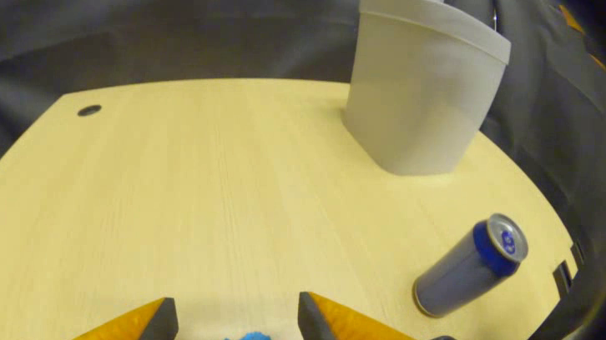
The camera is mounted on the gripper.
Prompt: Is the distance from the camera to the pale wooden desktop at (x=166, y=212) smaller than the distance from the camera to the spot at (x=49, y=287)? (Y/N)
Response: N.

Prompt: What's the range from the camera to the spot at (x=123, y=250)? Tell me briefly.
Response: Depth: 0.220 m.

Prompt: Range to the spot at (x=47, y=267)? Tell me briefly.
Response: 0.167 m from the camera.

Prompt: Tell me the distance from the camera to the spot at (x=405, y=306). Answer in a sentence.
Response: It's 0.235 m away.

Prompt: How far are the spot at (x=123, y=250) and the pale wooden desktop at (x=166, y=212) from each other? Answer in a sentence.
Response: The distance is about 0.076 m.

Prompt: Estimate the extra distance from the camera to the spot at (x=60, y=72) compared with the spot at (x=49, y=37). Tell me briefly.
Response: Roughly 0.084 m farther from the camera.

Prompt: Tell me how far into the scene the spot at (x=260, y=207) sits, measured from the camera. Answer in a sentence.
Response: Its depth is about 0.317 m.

